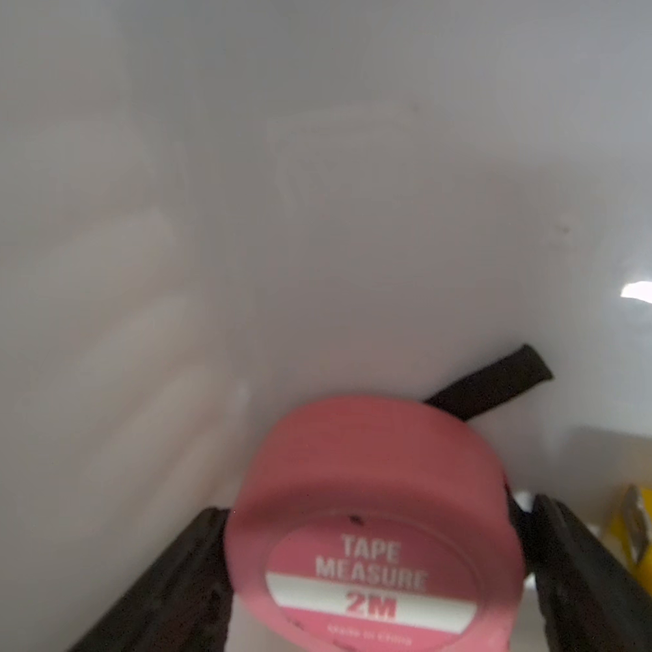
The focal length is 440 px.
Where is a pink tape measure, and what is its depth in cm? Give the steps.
Pixel: (373, 547)
Edges: (227, 523), (509, 523)
Span in the image = 509 - 227 = 282 px
Physical span: about 5.0 cm
Distance = focal length * physical span / span in the image = 440 * 5.0 / 282 = 7.8 cm
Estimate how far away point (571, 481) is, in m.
0.091
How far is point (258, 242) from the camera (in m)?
0.079
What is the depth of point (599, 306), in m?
0.074
